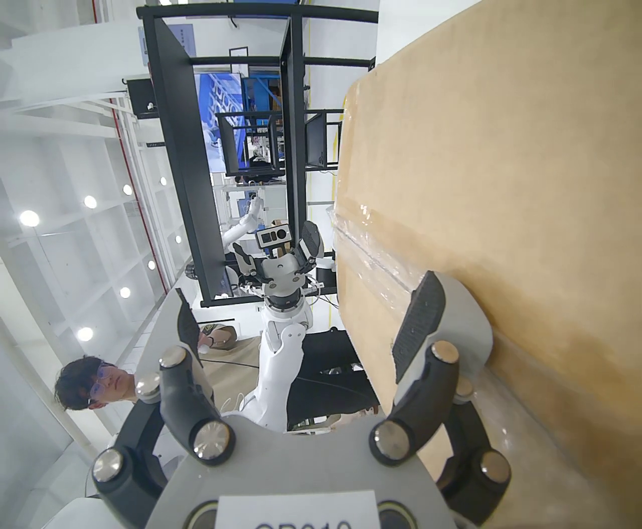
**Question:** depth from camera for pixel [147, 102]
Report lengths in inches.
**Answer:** 100.6 inches.

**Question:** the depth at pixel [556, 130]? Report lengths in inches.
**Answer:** 2.4 inches.

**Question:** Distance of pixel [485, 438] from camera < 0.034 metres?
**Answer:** No.

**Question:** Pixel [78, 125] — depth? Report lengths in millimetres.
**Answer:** 3372 millimetres.

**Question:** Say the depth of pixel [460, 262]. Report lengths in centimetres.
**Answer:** 9.5 centimetres.

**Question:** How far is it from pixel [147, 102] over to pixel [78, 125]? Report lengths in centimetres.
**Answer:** 194.7 centimetres.

